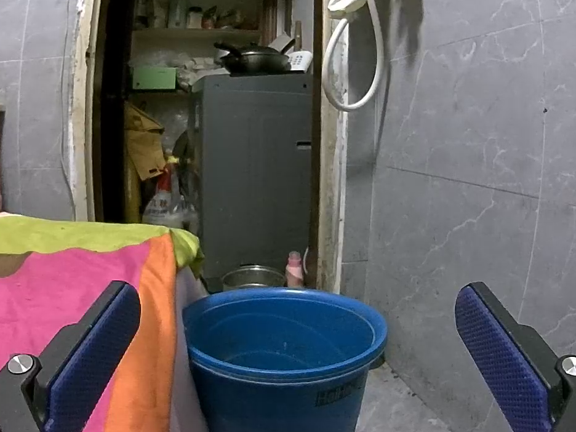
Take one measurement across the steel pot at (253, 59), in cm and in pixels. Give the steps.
Physical size: about 29.1 cm
Opposite edges: (221, 57), (288, 61)
Size in pixels = sqrt((288 - 221)^2 + (61 - 57)^2) = 67 px
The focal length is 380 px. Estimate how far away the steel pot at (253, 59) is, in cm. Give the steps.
Distance from the camera = focal length * physical size / size in pixels = 380 * 29.1 / 67 = 165.0 cm
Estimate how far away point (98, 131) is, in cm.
100.5
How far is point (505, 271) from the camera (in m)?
0.581
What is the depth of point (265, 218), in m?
1.393
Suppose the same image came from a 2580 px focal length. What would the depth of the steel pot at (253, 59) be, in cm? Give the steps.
Distance from the camera = focal length * physical size / size in pixels = 2580 * 29.1 / 67 = 1120.6 cm
